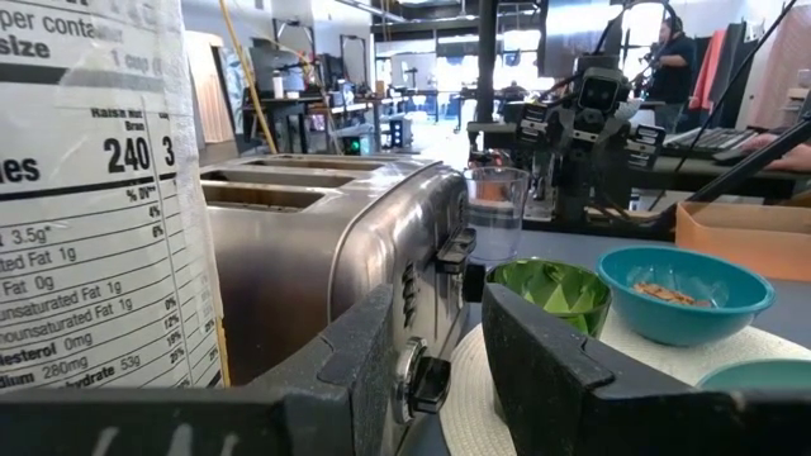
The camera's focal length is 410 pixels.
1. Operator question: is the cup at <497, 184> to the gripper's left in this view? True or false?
False.
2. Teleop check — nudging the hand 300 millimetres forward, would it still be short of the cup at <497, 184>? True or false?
True.
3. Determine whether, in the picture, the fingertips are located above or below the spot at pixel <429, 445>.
Above.
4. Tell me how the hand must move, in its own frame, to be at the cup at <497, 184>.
Right by 98 millimetres; down by 62 millimetres; forward by 401 millimetres.
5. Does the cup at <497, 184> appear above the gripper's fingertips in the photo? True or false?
True.
